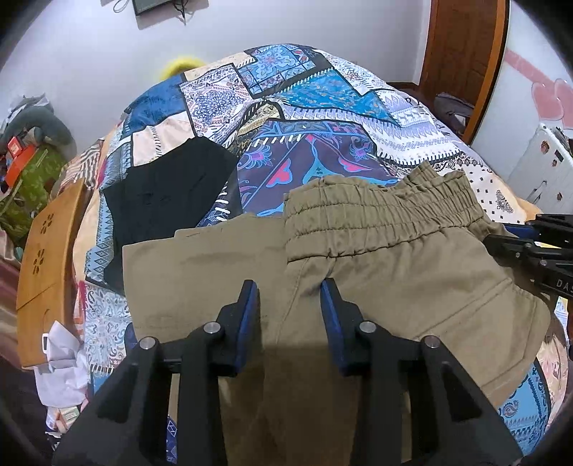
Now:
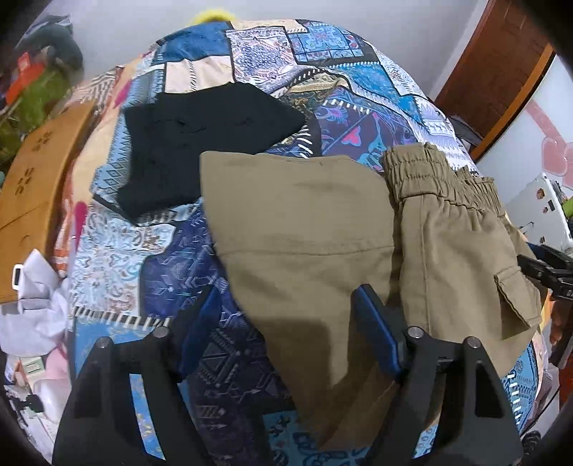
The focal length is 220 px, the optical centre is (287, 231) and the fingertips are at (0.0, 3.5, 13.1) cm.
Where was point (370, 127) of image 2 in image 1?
[304, 154]
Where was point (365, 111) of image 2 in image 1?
[295, 139]
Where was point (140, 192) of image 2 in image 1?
[121, 268]
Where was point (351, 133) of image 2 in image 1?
[279, 172]
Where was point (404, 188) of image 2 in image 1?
[289, 249]
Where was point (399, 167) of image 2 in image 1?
[289, 222]
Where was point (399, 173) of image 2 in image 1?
[289, 229]
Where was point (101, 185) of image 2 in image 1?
[91, 267]
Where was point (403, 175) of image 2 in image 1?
[291, 232]
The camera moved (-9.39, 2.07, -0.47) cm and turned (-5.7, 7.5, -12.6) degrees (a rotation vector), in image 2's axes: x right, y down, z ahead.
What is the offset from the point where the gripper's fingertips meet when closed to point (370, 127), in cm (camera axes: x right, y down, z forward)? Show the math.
Match in image 1: (304, 154)
Lens distortion: too large to triangulate
Estimated depth ≈ 23.7 cm
Right of the camera ≈ 10.2 cm
Down from the camera ≈ -12.8 cm
Offset = (right, down, depth) − fingertips = (10.2, -12.8, 23.7) − (0.0, 3.5, 13.1) = (10.2, -16.3, 10.6) cm
Between the fingers? no
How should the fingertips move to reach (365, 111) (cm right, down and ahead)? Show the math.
Match in image 1: (295, 139)
Lens distortion: too large to triangulate
Estimated depth ≈ 23.6 cm
Right of the camera ≈ 9.8 cm
Down from the camera ≈ -15.1 cm
Offset = (right, down, depth) − fingertips = (9.8, -15.1, 23.6) − (0.0, 3.5, 13.1) = (9.8, -18.6, 10.5) cm
Between the fingers? no
